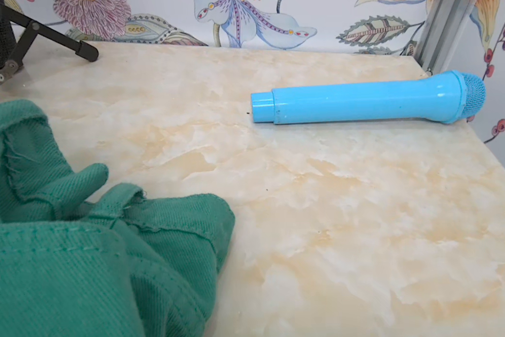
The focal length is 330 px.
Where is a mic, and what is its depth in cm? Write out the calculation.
Pixel: (442, 97)
Endpoints: (252, 117), (485, 93)
Size in the image = sqrt((485 - 252)**2 + (117 - 93)**2) = 234 px
Actual size ~ 22.8 cm
Distance from the camera = focal length * actual size / size in the image = 330 * 22.8 / 234 = 32.2 cm
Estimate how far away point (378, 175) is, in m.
0.278
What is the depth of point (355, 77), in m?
0.395
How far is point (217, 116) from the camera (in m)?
0.315
